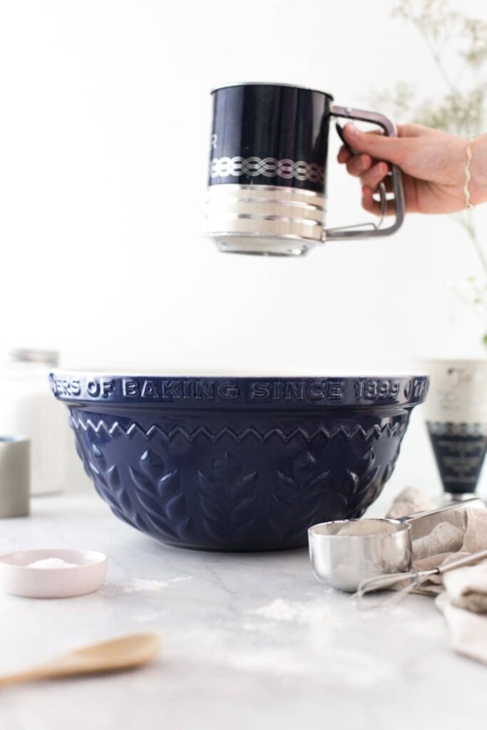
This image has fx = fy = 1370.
- Please report the distance between the lens and the surface at (50, 7). Measure in m. Answer in JSON.
- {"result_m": 1.42}
- Find the distance between the navy blue mixing bowl @ (237, 451) and the gold bracelet @ (468, 176). Measure in m. Answer in JSON.
- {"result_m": 0.39}
- At what distance from the camera does the gold bracelet appear? Measure in m. Answer in JSON.
- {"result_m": 1.18}
- Let me know the depth of the navy blue mixing bowl. Measure in m. Answer in JSON.
- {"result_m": 0.93}
- How much is the distance from the surface at (256, 481) to the surface at (50, 7)? Measure in m. Answer in JSON.
- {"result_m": 0.70}
- depth of the surface at (256, 481)
Measure in m. Answer in JSON.
- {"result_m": 0.93}
- Range to the surface at (164, 137)? Measure in m. Answer in JSON.
- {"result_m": 1.45}
- I want to know how far the surface at (14, 263) is from the camera. Measure in m. Answer in JSON.
- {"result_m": 1.42}
